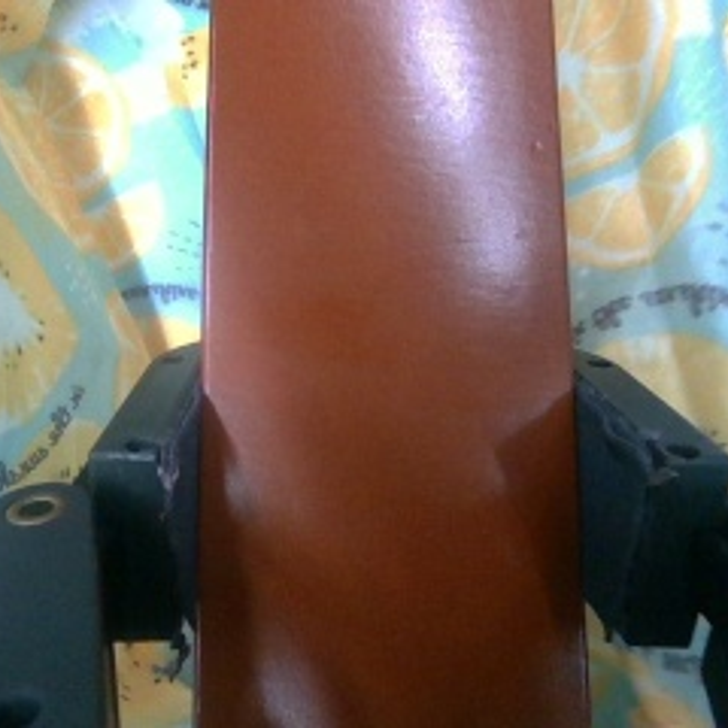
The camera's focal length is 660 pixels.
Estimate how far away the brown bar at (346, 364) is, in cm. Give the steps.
Actual span ≈ 4.6 cm
Endpoints: (204, 364), (568, 364)
Span in pixels = 568 − 204 = 364 px
Distance = focal length × actual span ÷ span in pixels = 660 × 4.6 ÷ 364 = 8.3 cm
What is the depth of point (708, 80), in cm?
12.1
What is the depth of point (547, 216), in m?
0.086
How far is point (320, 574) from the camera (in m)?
0.078
